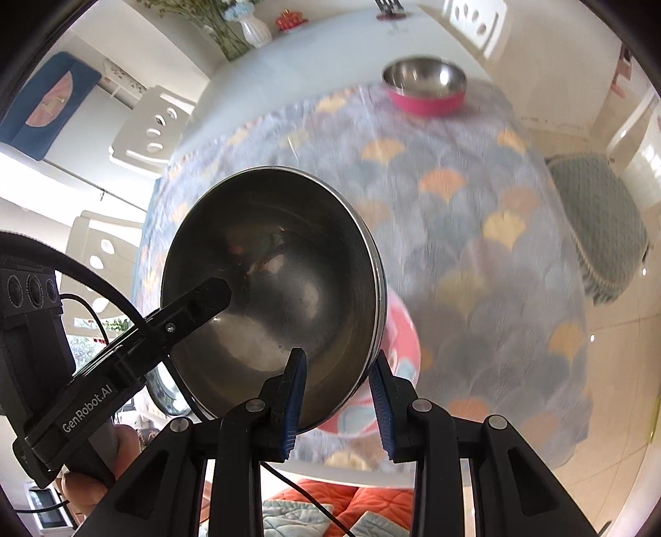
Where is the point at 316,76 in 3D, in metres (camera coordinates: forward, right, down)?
(0.392, -0.034, -0.457)

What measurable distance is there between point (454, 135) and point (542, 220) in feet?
0.53

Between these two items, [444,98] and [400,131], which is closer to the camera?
[444,98]

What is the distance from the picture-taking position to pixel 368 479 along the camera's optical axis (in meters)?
0.24

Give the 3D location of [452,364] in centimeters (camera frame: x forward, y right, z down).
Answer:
(22.8, 12.1, 7.1)

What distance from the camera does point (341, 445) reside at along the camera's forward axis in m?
0.25

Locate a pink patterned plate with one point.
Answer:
(393, 364)

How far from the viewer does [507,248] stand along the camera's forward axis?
227mm

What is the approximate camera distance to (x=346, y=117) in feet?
1.08

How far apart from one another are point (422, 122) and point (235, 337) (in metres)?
0.36

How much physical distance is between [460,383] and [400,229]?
0.584ft

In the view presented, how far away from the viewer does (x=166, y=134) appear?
0.58m

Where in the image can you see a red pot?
(291, 18)

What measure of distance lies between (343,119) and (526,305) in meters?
0.36

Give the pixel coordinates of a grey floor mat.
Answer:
[598, 227]

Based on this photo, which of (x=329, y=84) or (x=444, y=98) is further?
(x=329, y=84)

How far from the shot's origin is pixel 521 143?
0.23 m

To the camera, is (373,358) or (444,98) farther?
(444,98)

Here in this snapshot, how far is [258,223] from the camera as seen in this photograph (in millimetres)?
132

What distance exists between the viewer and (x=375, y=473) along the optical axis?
9.31 inches

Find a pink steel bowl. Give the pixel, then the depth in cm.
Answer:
(425, 89), 26.3 cm

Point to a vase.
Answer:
(254, 29)
